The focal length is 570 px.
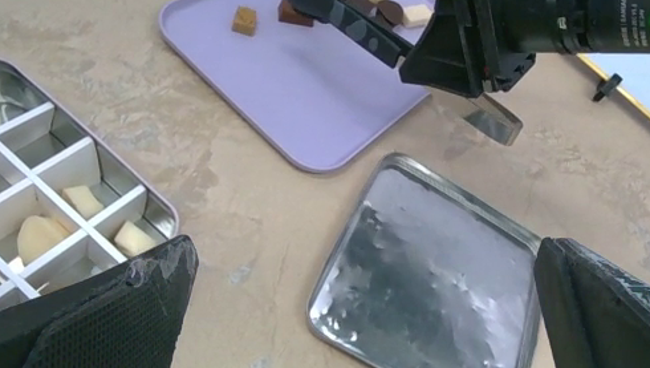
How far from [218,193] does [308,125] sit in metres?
0.107

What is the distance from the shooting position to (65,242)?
0.367 meters

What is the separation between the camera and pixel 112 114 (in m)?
0.476

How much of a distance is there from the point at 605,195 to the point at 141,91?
48.1 centimetres

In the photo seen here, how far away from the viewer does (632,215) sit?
593mm

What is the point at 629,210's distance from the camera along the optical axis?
1.959 ft

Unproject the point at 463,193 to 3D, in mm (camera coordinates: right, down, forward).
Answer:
(132, 9, 530)

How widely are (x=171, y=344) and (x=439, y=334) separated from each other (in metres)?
0.348

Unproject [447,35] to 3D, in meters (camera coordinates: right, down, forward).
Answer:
(0.083, -0.101, 0.375)

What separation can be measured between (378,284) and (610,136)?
1.263 ft

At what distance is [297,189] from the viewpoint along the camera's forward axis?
0.490m

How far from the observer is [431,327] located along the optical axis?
455mm

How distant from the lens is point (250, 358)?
1.353 feet

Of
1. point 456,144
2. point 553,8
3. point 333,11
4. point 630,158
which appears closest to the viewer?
point 553,8

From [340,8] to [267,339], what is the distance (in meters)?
0.256

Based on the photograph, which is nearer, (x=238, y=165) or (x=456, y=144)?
(x=238, y=165)

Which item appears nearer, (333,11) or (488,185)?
(333,11)

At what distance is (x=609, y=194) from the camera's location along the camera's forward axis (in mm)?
599

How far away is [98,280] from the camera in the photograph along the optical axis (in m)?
0.116

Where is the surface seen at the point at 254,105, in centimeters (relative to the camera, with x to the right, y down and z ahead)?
(-6.1, -7.0, 51.9)

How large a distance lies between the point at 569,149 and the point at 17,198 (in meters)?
0.523

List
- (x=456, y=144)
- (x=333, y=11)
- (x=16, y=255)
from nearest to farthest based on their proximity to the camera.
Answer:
1. (x=16, y=255)
2. (x=333, y=11)
3. (x=456, y=144)
